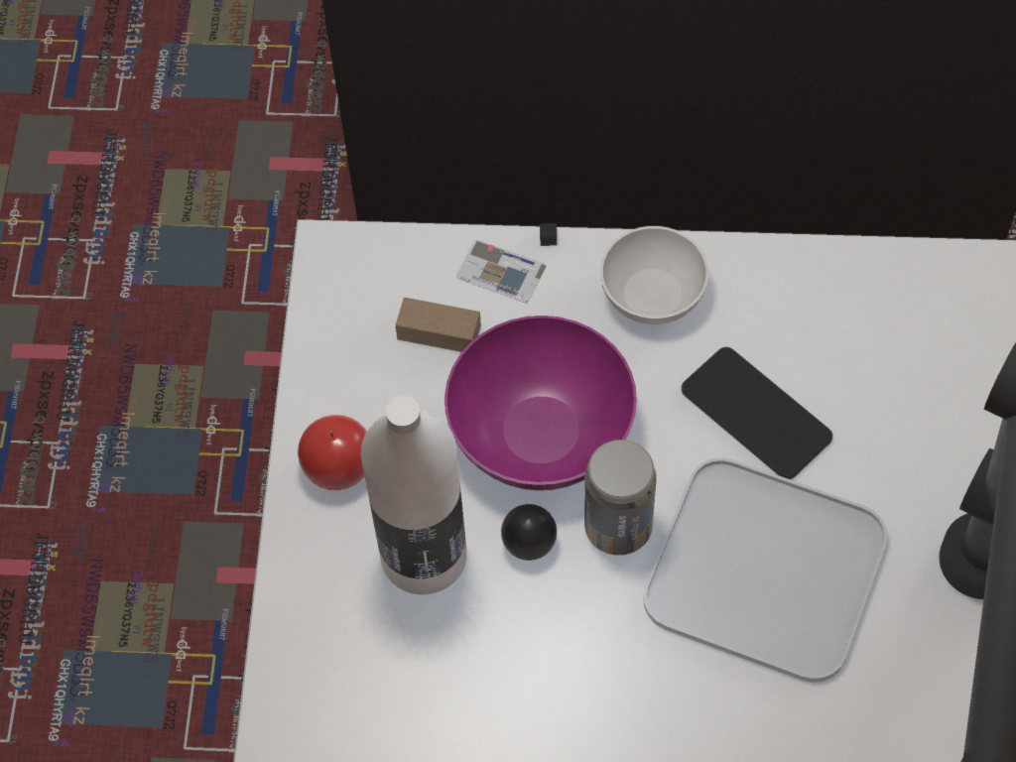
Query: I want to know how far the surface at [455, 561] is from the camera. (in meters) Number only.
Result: 2.10
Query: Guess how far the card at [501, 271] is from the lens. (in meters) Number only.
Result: 2.31
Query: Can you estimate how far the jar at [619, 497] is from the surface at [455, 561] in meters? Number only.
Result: 0.19
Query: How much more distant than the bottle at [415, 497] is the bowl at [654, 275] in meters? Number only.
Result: 0.37
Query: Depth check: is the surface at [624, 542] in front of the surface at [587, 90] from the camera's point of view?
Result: yes
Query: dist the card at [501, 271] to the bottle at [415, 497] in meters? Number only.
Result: 0.45
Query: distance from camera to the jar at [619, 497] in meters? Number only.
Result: 2.03
